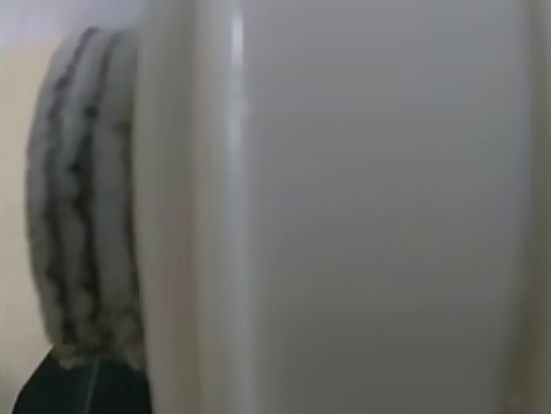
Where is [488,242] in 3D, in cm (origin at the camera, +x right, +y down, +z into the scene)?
(1.6, 0.3, 6.2)

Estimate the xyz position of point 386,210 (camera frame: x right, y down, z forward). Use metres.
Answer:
(0.008, 0.000, 0.061)

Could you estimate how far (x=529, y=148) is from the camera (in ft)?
0.20

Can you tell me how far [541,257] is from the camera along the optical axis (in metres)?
0.06

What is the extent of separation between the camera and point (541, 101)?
61 mm

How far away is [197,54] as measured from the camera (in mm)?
61

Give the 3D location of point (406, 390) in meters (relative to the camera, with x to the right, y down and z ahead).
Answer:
(0.010, 0.014, 0.063)

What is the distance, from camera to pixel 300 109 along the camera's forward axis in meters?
0.06

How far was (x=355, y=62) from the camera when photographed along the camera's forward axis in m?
0.06

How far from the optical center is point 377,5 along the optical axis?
64 millimetres

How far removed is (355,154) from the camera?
61mm

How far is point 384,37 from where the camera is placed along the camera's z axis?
0.06m
